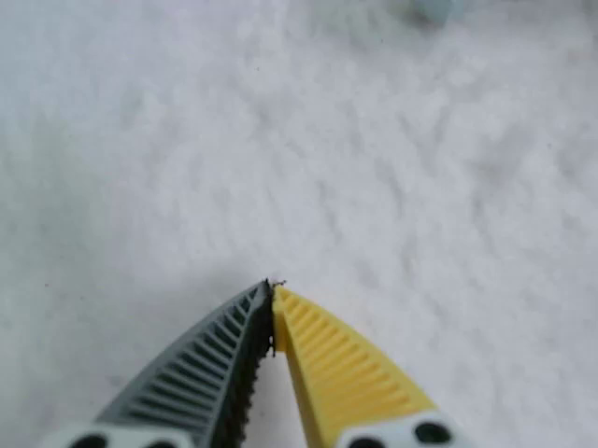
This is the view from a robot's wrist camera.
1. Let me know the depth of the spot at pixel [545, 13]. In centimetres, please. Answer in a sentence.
From the lens, the spot at pixel [545, 13] is about 14.7cm away.
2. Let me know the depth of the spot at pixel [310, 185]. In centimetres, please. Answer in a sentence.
From the viewpoint of this photo, the spot at pixel [310, 185] is 14.6cm away.
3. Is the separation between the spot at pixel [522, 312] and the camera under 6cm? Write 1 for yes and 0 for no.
0
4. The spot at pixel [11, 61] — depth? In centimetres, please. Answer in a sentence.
The distance from the camera to the spot at pixel [11, 61] is 16.7cm.
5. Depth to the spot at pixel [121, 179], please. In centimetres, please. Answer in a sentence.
The distance from the camera to the spot at pixel [121, 179] is 15.4cm.
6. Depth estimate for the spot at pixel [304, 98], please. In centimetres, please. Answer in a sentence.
From the lens, the spot at pixel [304, 98] is about 15.2cm away.
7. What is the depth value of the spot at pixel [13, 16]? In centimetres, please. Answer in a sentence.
The picture puts the spot at pixel [13, 16] at a depth of 17.0cm.
